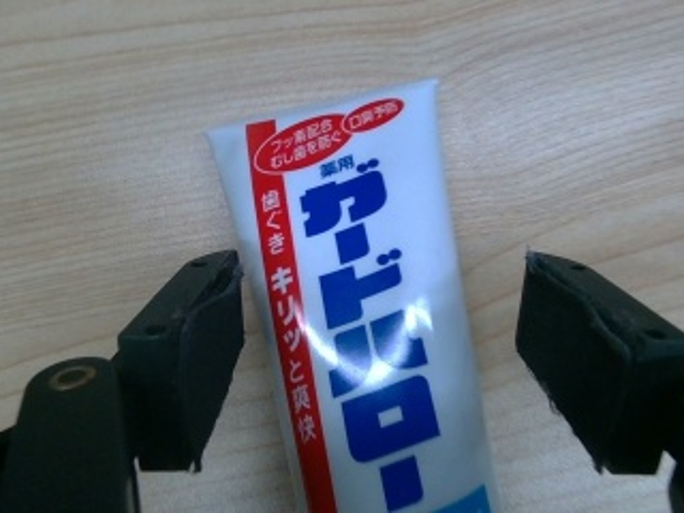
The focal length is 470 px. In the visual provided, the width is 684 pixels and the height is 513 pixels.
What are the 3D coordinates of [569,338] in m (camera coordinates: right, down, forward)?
(0.040, 0.014, 0.081)

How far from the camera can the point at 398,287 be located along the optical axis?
97 millimetres

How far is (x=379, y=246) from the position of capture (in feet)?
0.329

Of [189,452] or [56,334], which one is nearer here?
[189,452]

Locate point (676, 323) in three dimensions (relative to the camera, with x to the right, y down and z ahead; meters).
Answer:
(0.086, 0.017, 0.120)

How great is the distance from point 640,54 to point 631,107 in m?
0.016

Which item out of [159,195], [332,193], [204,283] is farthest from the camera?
[159,195]

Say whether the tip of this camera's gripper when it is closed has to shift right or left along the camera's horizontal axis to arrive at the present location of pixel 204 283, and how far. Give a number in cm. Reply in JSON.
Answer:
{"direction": "left", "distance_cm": 3.3}

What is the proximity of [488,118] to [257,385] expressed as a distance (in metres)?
0.096

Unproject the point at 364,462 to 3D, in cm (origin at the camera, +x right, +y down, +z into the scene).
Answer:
(0.4, 3.9, 8.6)

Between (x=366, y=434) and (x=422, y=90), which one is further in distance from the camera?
(x=422, y=90)

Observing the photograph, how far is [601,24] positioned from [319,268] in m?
0.109

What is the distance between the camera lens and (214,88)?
0.133m

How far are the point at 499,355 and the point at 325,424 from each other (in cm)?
5.4

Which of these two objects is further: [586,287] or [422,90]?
[422,90]

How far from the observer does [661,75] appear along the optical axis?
0.424 feet

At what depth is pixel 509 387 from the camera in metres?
0.119

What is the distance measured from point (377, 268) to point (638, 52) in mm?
102

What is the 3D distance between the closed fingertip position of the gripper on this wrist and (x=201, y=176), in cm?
5.9

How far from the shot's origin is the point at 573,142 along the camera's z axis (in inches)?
5.02

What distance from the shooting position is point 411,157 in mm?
108

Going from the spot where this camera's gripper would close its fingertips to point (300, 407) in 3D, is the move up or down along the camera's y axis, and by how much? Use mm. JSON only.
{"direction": "down", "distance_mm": 22}

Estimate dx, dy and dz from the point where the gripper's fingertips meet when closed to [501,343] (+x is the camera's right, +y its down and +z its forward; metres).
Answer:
(0.033, 0.015, 0.007)

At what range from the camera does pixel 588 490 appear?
0.115m

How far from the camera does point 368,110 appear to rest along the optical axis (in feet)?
0.375

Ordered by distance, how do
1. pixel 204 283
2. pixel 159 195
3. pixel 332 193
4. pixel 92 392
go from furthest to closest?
pixel 159 195
pixel 332 193
pixel 204 283
pixel 92 392

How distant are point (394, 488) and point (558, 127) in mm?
103
